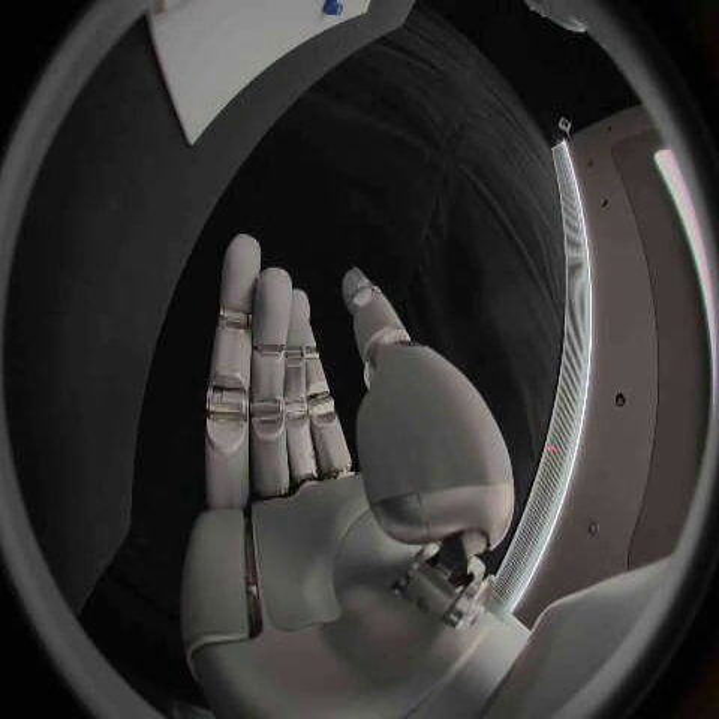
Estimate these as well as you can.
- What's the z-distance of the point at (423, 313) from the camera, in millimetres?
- approx. 646 millimetres
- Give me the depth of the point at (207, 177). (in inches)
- approx. 6.2 inches
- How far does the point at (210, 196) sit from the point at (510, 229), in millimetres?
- approx. 1325 millimetres
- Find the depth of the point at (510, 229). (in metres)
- approx. 0.850 metres
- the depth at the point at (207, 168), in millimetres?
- approx. 149 millimetres
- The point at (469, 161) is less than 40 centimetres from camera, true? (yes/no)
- no
